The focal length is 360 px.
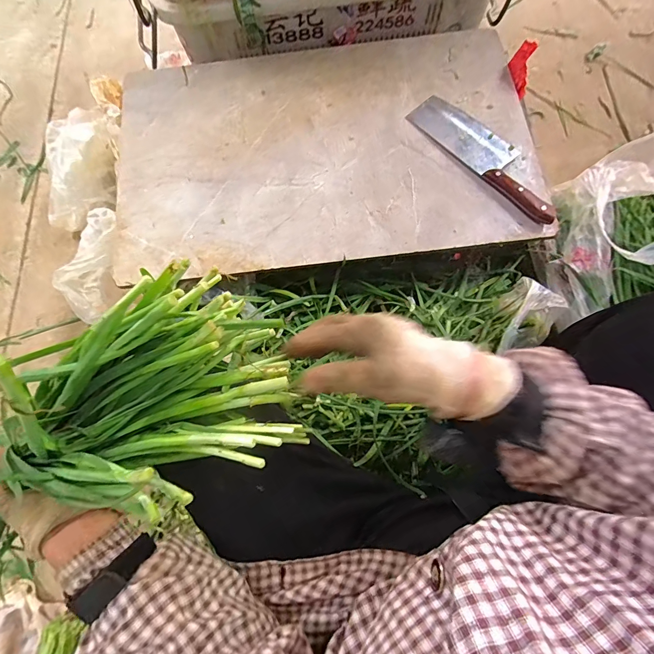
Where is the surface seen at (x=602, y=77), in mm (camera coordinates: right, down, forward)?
(832, -752, 1088)

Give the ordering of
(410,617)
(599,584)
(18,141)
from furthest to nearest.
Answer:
1. (18,141)
2. (410,617)
3. (599,584)

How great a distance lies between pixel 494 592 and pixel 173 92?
81.2 centimetres

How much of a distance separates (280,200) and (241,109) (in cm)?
20.1

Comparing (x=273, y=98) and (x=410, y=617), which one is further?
(x=273, y=98)

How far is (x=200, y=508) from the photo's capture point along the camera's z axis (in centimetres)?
37.8

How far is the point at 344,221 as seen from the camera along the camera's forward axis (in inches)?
22.19

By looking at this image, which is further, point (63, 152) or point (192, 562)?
point (63, 152)

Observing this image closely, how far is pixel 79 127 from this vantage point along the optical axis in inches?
32.71

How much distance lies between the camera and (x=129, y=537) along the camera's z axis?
30.5cm

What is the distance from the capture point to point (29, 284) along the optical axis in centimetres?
90.5

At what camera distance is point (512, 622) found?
0.616 feet

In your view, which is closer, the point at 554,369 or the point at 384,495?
the point at 554,369

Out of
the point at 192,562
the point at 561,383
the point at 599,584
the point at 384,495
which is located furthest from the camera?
the point at 384,495

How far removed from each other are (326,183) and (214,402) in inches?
16.68

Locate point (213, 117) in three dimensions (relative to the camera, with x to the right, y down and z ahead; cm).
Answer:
(-19.8, -36.4, 62.7)

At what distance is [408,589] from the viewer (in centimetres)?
26.4

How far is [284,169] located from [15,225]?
0.841 meters

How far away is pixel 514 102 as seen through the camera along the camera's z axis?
622 millimetres

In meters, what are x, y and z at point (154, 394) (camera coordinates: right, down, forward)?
(-0.131, 0.051, 0.273)

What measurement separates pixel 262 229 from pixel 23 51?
1.245 meters

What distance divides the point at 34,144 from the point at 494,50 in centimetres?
120.0

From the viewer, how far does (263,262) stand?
546 mm
